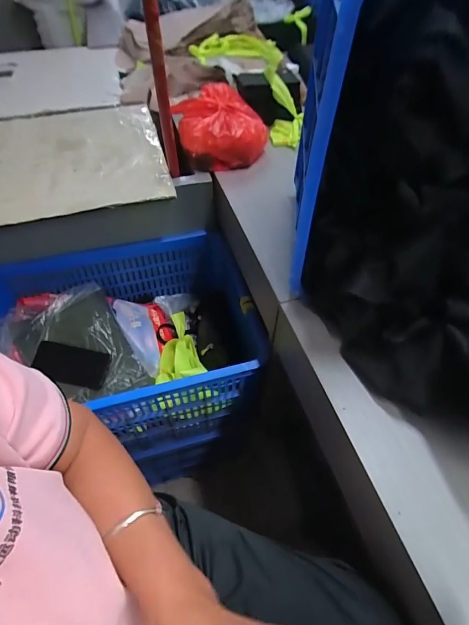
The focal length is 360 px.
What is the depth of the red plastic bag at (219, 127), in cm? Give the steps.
Edge pixels: (202, 86), (250, 165)
Real span parallel to the image plane ≈ 22.6 cm
Apparent span = √((250 - 202)² + (165 - 86)²) = 92 px
Depth = focal length · real span / apparent span = 360 · 22.6 / 92 = 88.4 cm
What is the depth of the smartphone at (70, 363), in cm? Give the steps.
Edge pixels: (33, 358), (107, 374)
Real span parallel to the image plane ≈ 16.9 cm
Apparent span = √((107 - 33)² + (374 - 358)²) = 76 px
Depth = focal length · real span / apparent span = 360 · 16.9 / 76 = 80.1 cm
